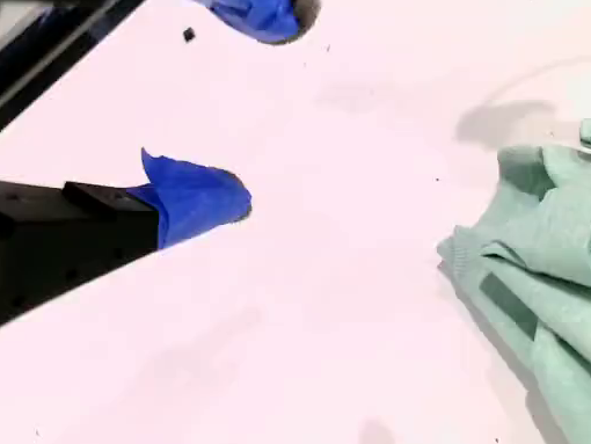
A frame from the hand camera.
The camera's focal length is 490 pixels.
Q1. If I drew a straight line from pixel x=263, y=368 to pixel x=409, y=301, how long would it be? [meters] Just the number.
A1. 0.088

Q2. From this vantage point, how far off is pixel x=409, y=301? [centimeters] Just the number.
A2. 23.8

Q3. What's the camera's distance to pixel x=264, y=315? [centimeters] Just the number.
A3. 28.6

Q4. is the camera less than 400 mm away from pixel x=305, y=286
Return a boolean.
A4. true

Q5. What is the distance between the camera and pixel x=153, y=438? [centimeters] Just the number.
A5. 28.7

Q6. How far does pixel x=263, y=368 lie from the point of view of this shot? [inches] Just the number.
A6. 10.6

